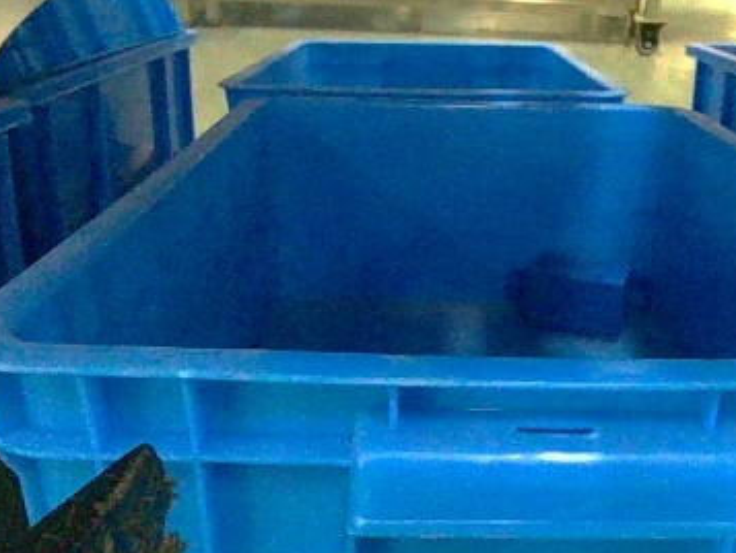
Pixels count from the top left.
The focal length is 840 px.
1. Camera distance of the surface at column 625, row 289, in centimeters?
The camera is 57.6 centimeters from the surface at column 625, row 289.
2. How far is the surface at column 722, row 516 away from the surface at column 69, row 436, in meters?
Somewhere around 0.172 meters.
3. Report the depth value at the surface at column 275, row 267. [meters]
0.642 meters from the camera.
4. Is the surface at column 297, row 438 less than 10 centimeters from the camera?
no
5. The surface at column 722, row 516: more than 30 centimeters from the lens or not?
no
